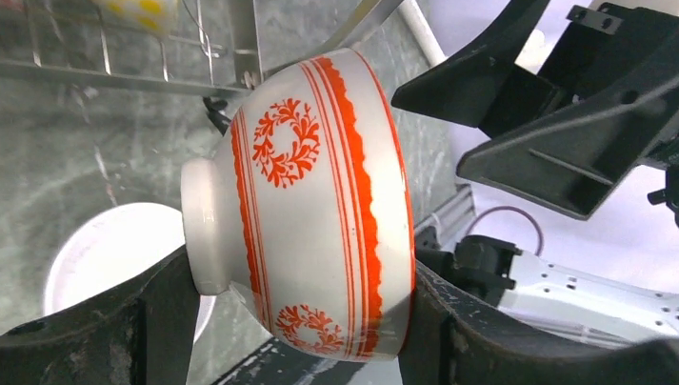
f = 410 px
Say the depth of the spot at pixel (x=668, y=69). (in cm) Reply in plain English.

18.5 cm, roughly.

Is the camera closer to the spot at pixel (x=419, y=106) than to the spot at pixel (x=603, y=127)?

No

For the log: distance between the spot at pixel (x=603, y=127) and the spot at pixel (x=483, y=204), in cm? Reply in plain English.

That's roughly 65.1 cm.

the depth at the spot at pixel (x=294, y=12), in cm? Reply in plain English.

About 45.0 cm.

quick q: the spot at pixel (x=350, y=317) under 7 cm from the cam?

No

